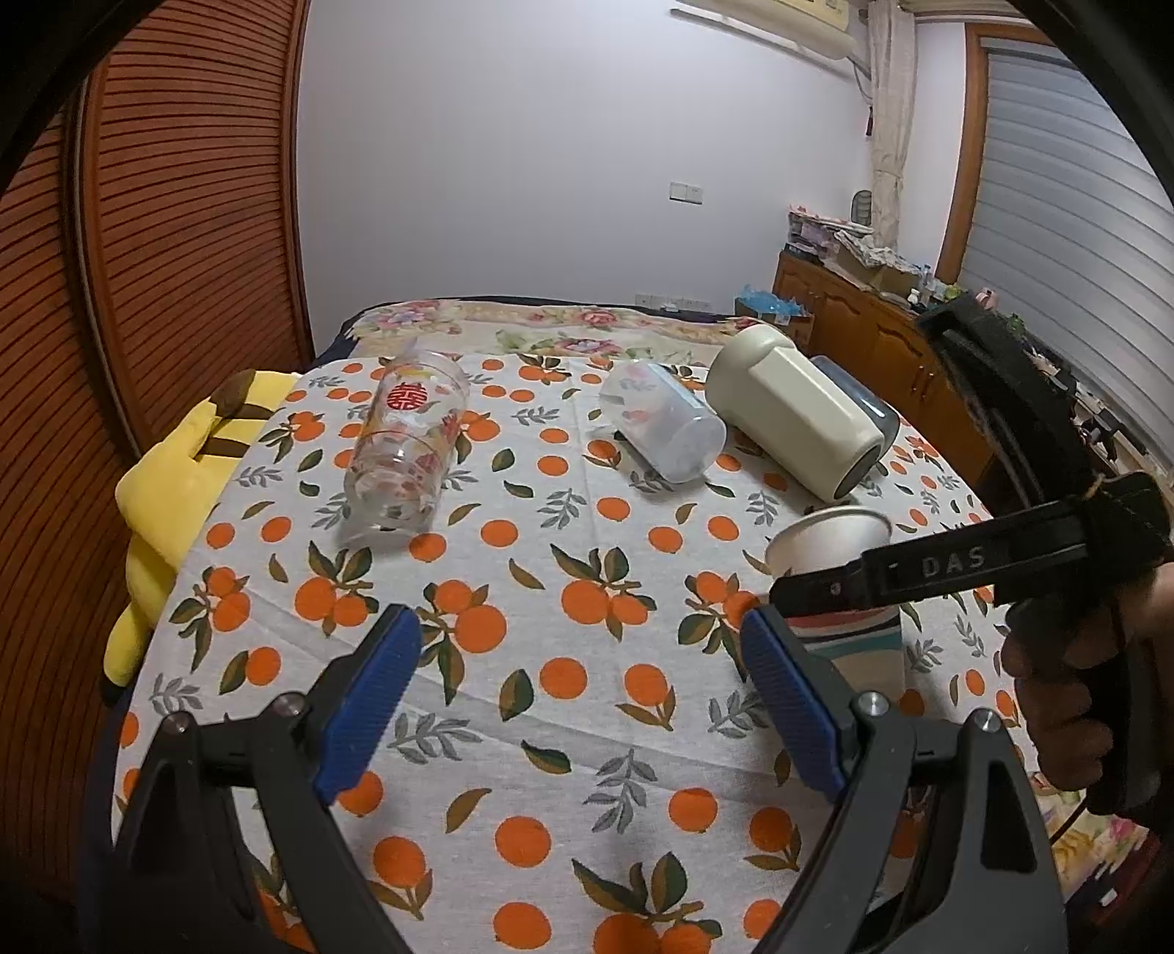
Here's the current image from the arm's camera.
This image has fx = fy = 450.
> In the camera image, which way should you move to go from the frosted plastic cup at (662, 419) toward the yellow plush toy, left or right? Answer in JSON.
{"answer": "left"}
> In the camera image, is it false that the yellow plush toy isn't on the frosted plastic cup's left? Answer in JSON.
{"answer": "yes"}
